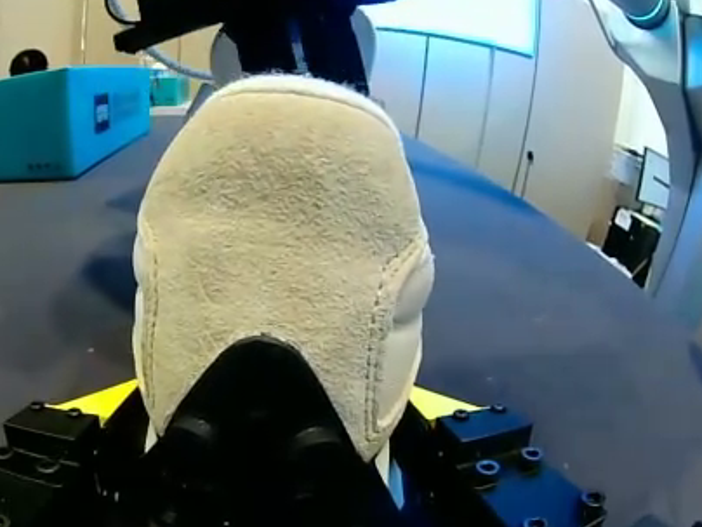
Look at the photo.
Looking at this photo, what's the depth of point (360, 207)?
about 7.2cm
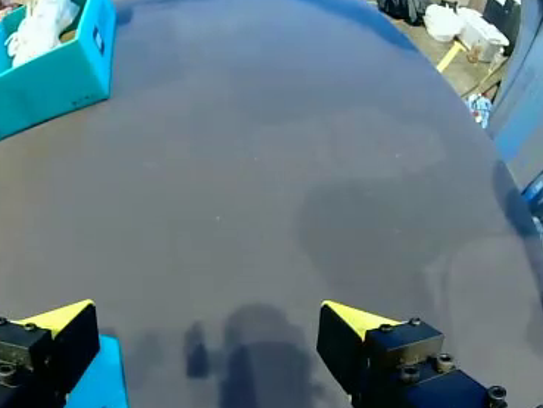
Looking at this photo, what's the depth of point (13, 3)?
about 107.3cm
